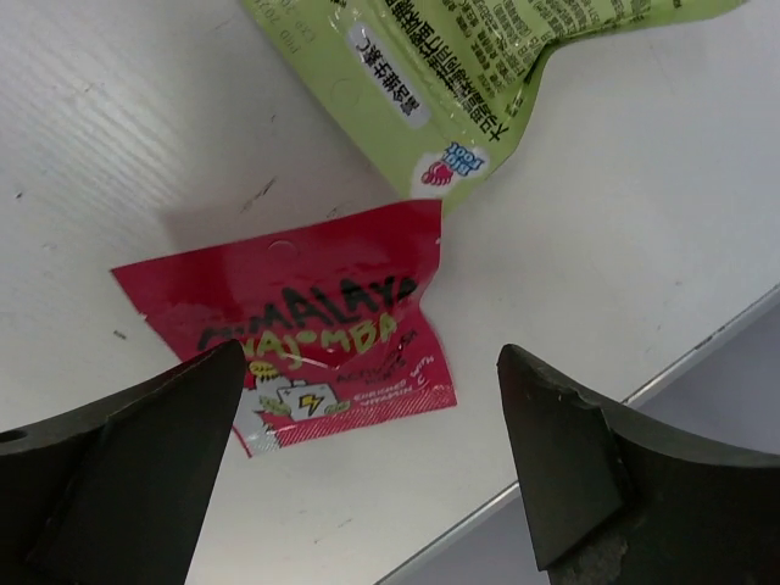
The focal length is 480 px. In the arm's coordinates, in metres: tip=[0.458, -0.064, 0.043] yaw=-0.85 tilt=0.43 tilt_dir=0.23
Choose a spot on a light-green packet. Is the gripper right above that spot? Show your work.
Light-green packet: at (429, 82)
Going straight down, the gripper lands at: (364, 333)
Error right in the image ≈ 0.019 m
Error up in the image ≈ 0.076 m
Image right, in the arm's axes = (cos(yaw), sin(yaw)) = (cos(-0.85), sin(-0.85)) = (0.660, -0.751)
Image up, in the arm's axes = (-sin(yaw), cos(yaw)) = (0.751, 0.660)
Move = error right × image right + error up × image up = 0.019 × (0.660, -0.751) + 0.076 × (0.751, 0.660) = (0.070, 0.036) m
Goal = tip + move = (0.458, -0.064) + (0.070, 0.036) = (0.528, -0.028) m
Length of the move = √(0.070² + 0.036²) = 0.079 m
Lined up (within 0.02 m)? 0.079 ≥ 0.02, so no
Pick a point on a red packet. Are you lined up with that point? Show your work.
Red packet: at (318, 299)
Going straight down, the gripper lands at: (364, 333)
Error right in the image ≈ -0.015 m
Error up in the image ≈ 0.017 m
Image right, in the arm's axes = (cos(yaw), sin(yaw)) = (cos(-0.85), sin(-0.85)) = (0.660, -0.751)
Image up, in the arm's axes = (-sin(yaw), cos(yaw)) = (0.751, 0.660)
Move = error right × image right + error up × image up = -0.015 × (0.660, -0.751) + 0.017 × (0.751, 0.660) = (0.003, 0.022) m
Goal = tip + move = (0.458, -0.064) + (0.003, 0.022) = (0.461, -0.042) m
Length of the move = √(0.003² + 0.022²) = 0.022 m
Lined up (within 0.02 m)? 0.022 ≥ 0.02, so no
